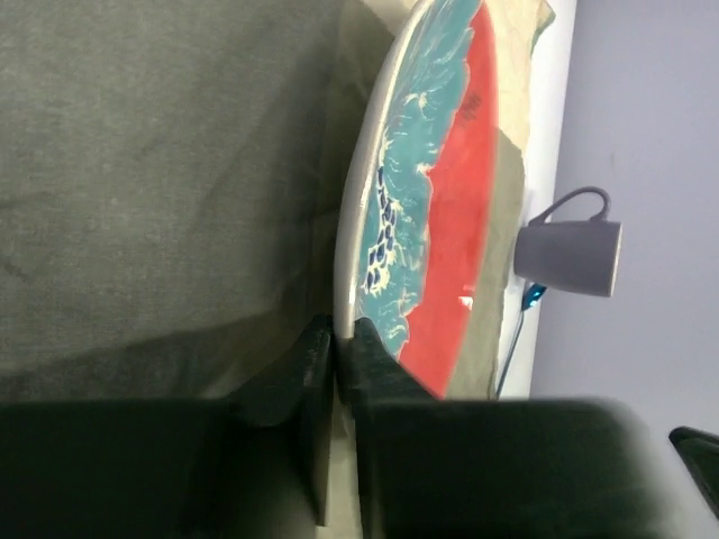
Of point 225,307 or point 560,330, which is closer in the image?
point 225,307

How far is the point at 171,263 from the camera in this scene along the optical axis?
11.7 cm

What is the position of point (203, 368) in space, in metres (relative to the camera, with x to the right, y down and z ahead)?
(-0.047, 0.028, 0.131)

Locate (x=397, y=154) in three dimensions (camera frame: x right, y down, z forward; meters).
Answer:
(0.014, -0.050, 0.182)

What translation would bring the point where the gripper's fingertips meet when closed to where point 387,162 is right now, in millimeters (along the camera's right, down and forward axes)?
(16, -62, 26)

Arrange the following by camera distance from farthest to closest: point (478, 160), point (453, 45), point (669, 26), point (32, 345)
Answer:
point (669, 26)
point (478, 160)
point (453, 45)
point (32, 345)

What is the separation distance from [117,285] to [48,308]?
1.5 centimetres

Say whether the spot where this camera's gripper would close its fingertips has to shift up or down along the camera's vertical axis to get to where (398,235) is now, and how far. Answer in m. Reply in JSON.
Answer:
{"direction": "up", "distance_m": 0.034}

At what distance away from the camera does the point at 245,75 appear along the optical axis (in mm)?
130

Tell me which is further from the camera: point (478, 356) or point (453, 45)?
point (478, 356)

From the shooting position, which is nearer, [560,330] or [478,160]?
[478,160]

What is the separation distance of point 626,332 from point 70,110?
2.495ft

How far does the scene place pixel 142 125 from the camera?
0.106m

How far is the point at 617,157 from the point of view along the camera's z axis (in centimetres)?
67.4

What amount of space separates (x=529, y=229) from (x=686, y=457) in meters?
0.279

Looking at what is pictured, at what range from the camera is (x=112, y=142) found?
3.96 inches

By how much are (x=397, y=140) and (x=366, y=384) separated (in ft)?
0.397

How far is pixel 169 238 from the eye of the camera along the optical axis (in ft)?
0.380

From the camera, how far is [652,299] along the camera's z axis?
0.657 metres

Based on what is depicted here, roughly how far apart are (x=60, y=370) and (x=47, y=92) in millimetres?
59

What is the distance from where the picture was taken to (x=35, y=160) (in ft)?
0.290

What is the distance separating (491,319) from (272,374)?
34.7 centimetres

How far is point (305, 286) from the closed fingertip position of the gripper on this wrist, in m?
0.027

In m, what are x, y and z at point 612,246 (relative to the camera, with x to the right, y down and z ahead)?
(0.253, -0.030, 0.440)

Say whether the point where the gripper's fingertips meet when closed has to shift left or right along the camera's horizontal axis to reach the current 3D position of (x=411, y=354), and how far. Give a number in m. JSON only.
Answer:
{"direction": "right", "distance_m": 0.031}

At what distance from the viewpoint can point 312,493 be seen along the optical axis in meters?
0.066

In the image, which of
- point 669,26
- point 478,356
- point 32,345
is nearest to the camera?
point 32,345
